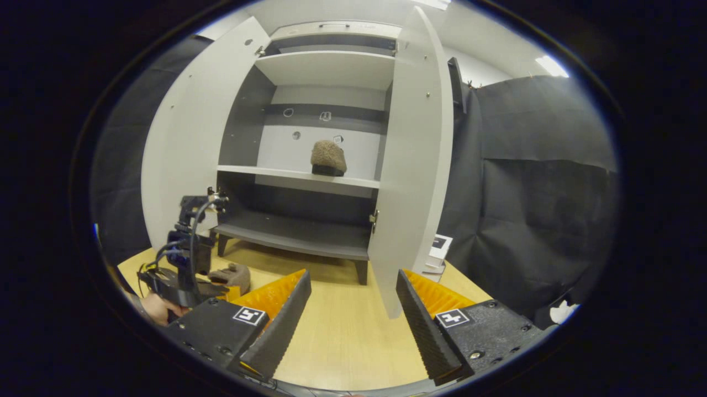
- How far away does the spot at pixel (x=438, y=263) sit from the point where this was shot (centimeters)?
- About 49.7cm.
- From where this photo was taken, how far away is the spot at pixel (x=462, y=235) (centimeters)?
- About 96.1cm.
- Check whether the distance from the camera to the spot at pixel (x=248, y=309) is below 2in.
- No.
